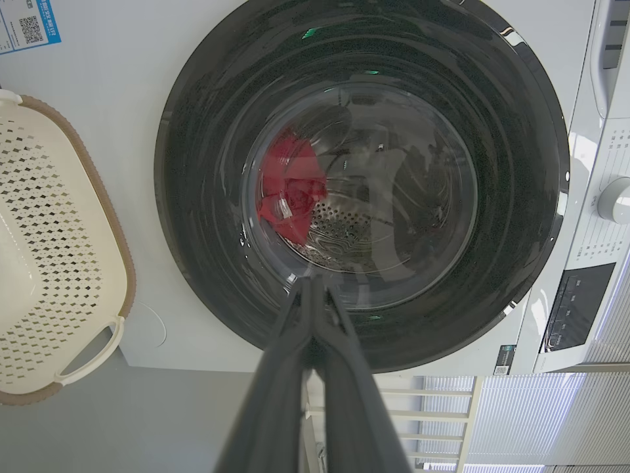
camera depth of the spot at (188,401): 821 millimeters
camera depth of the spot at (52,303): 426 millimeters
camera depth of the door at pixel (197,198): 367 millimeters
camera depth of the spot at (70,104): 370 millimeters
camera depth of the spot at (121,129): 375 millimeters
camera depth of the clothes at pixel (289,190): 465 millimeters
